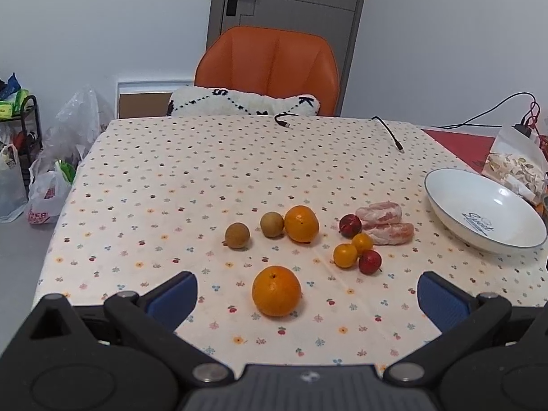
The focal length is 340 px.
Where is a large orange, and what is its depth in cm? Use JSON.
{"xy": [276, 287], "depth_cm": 26.3}
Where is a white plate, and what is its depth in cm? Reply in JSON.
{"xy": [476, 208], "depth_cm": 49.3}
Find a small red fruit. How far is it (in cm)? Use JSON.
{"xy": [349, 226], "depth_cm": 37.7}
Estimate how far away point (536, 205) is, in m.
0.556
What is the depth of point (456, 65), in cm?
123.1
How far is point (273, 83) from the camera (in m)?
1.104
